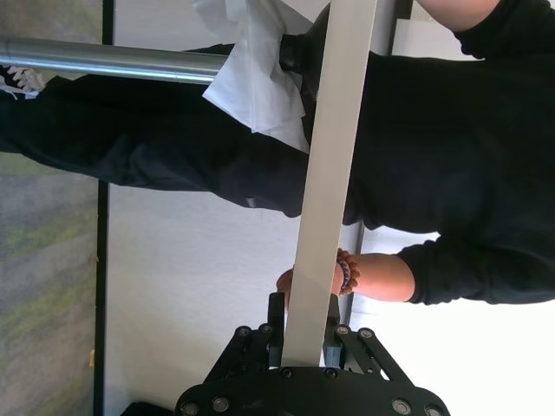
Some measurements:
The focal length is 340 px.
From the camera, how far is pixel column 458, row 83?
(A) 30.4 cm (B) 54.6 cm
B
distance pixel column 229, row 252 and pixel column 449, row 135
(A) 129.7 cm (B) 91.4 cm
B
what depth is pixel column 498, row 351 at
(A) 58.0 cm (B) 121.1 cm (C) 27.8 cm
B
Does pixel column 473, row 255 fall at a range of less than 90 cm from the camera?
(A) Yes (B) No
A
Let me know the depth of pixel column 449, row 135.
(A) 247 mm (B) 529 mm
B
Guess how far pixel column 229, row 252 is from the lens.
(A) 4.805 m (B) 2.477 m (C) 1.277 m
C
